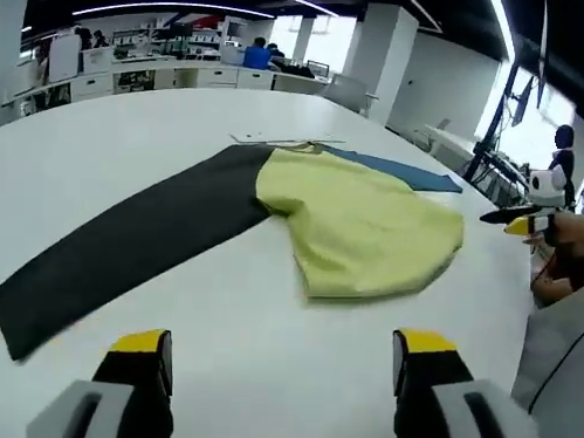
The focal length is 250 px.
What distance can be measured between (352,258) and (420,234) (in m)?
0.139

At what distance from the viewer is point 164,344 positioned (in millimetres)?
86

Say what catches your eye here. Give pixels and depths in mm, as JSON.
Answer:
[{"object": "dark strip", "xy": [115, 252], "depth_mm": 183}]

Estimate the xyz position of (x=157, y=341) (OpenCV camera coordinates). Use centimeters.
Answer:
(-5.8, 5.2, 8.5)

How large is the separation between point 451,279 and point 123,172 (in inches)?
18.52

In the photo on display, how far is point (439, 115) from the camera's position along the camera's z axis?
4048 millimetres

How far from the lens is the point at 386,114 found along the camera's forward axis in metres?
4.319

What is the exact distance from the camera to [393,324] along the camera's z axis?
0.656 ft

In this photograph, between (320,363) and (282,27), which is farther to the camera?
(282,27)

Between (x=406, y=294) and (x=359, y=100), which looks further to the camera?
(x=359, y=100)

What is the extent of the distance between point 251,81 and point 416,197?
2.300 metres

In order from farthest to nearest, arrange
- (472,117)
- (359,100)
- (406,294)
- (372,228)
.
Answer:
(472,117)
(359,100)
(372,228)
(406,294)

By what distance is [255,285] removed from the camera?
20.3 centimetres

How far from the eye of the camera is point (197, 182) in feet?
0.981

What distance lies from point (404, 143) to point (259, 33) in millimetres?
7226

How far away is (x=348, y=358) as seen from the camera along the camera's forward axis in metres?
0.165

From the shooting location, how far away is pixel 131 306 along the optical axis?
0.152 m

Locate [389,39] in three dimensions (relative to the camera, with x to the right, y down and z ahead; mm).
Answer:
(1749, -3176, 3252)
